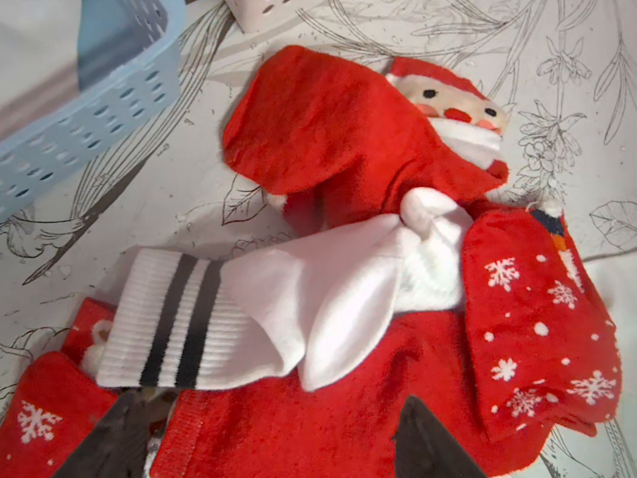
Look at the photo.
Looking at the image, how far left or right of the fingertips is the white black-striped cuff near (184,341)? Give it in centimetres. Tell me briefly.
Answer: Roughly 4.2 centimeters to the left.
how much further forward from the gripper tips to the white black-striped cuff near (184,341)
Give it in centimetres. Tell me briefly.
Answer: About 8.4 centimeters along the axis.
